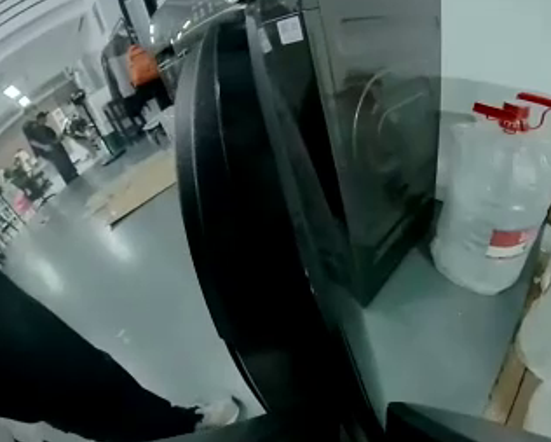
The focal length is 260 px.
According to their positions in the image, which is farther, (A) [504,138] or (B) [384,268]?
(B) [384,268]

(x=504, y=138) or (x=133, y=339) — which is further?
(x=133, y=339)

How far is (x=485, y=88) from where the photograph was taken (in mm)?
667

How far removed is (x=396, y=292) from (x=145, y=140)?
14.235 feet

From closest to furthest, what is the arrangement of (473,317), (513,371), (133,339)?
(513,371), (473,317), (133,339)

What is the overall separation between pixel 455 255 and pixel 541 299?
25.8 cm

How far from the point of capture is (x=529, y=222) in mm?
383

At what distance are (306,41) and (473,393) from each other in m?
0.728

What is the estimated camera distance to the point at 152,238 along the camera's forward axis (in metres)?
1.460

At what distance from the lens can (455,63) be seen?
724mm

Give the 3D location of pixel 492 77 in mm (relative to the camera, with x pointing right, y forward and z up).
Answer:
(656, 640, 521)

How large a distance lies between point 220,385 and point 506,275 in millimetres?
815

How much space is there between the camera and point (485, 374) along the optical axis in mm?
392

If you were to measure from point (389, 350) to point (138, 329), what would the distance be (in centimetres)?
90.2

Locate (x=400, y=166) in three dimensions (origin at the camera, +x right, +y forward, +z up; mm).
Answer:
(269, 546, 131)

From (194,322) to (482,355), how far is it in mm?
869

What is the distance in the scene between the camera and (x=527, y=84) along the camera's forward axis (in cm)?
55.5

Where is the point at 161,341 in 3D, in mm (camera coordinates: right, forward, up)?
(-409, 862, -385)

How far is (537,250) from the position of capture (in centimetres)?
58.5

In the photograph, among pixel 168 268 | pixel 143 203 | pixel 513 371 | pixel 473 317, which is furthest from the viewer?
pixel 143 203

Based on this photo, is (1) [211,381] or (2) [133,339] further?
(2) [133,339]

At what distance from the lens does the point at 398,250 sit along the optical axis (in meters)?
0.654

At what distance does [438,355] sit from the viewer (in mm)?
478
